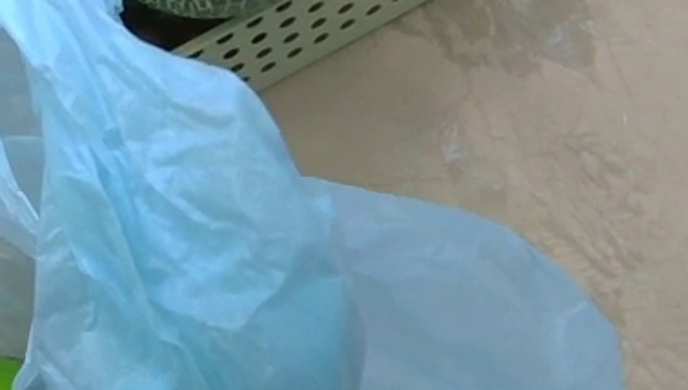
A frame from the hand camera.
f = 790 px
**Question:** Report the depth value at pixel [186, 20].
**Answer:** 0.344 metres

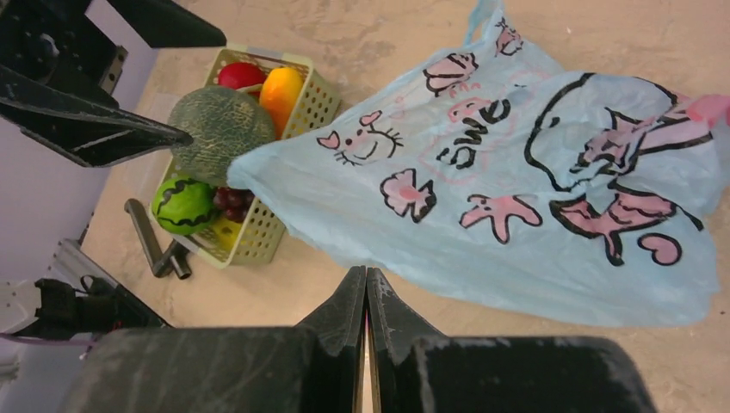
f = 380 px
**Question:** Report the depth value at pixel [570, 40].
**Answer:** 0.413 metres

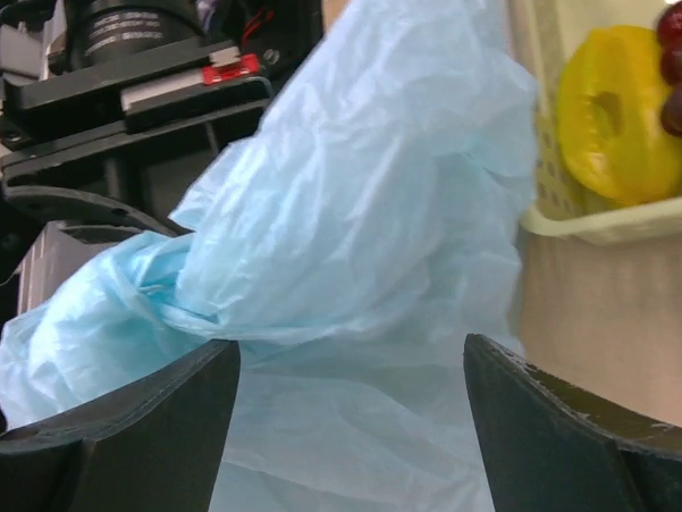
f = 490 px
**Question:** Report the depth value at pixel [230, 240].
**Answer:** 0.119 metres

